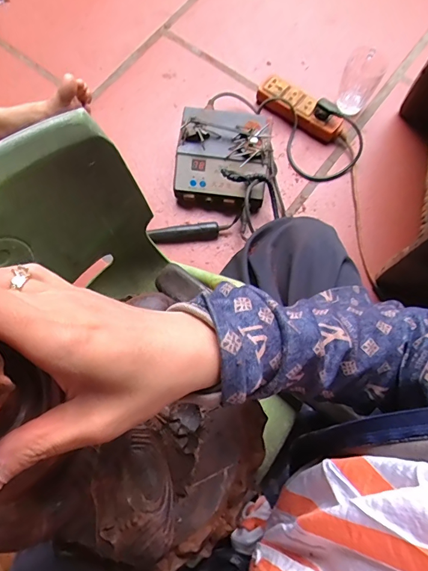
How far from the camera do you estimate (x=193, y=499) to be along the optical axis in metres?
0.322

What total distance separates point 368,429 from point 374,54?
29.00 inches

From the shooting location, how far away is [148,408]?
7.78 inches

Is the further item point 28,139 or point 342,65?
point 342,65

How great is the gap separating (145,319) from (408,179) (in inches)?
32.17

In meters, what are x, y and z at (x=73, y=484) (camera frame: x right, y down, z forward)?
(-0.089, 0.127, 0.256)

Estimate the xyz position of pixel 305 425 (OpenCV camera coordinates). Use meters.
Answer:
(0.106, 0.162, 0.468)

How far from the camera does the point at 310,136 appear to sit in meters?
0.818

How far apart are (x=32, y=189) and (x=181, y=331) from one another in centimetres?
18.8

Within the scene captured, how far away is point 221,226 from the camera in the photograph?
771 millimetres

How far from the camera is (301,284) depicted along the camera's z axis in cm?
52.9

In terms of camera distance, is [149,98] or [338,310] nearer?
[338,310]

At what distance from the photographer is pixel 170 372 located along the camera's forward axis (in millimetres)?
201

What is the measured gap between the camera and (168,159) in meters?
0.827

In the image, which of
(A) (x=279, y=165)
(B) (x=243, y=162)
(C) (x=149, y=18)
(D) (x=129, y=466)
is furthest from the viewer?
(C) (x=149, y=18)

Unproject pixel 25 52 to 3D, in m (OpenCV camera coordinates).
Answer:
(-0.420, -0.520, 0.897)

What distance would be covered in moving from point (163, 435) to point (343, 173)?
0.675 meters

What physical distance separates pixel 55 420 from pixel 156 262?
1.050ft

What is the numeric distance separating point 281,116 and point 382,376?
0.675 metres

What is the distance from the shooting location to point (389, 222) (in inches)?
38.42

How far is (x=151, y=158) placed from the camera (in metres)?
0.830

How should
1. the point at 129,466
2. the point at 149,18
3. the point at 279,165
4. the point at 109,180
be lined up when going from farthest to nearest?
1. the point at 149,18
2. the point at 279,165
3. the point at 109,180
4. the point at 129,466

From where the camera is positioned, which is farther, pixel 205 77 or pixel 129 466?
pixel 205 77
